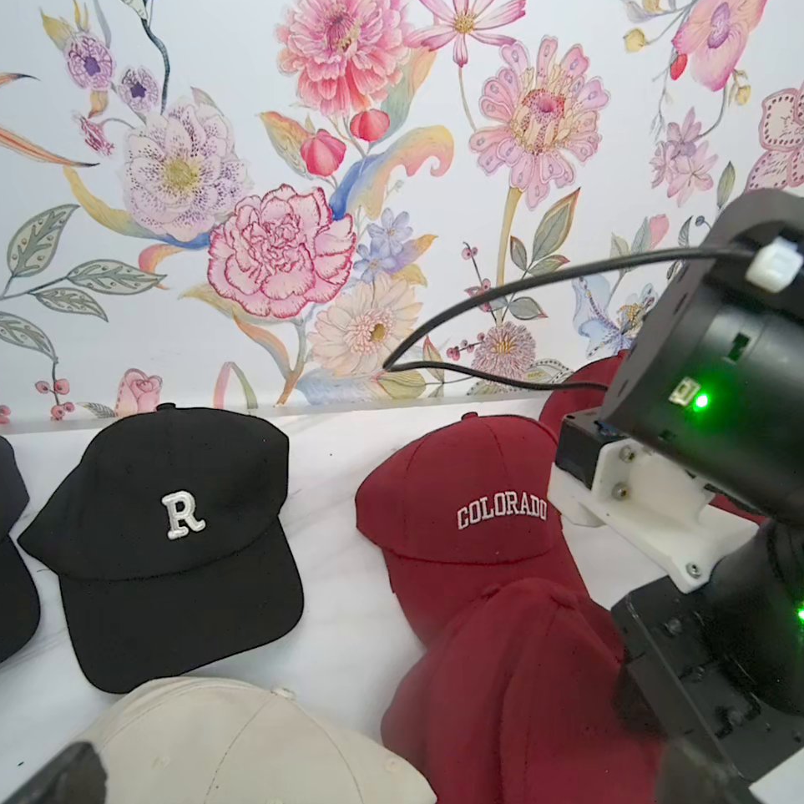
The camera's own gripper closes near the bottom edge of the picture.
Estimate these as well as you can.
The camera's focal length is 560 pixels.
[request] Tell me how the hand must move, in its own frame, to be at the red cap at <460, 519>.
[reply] Right 0.061 meters, down 0.156 meters and forward 0.315 meters
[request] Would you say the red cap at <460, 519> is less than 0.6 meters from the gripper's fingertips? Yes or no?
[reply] Yes
